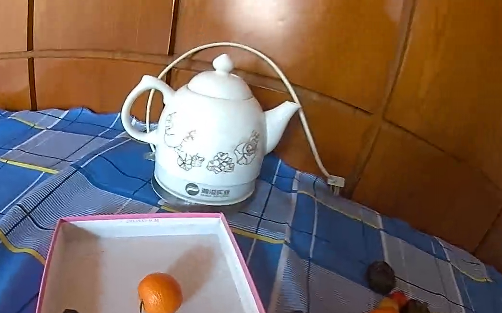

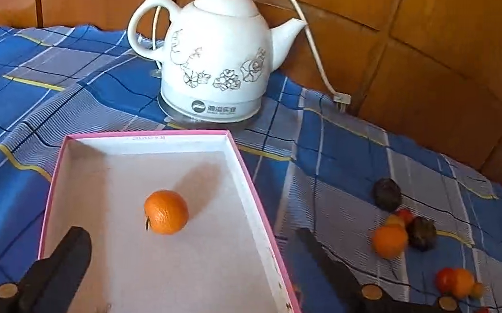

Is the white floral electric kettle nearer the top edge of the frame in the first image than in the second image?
No

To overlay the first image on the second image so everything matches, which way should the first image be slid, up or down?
Up

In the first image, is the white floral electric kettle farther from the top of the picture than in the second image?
Yes

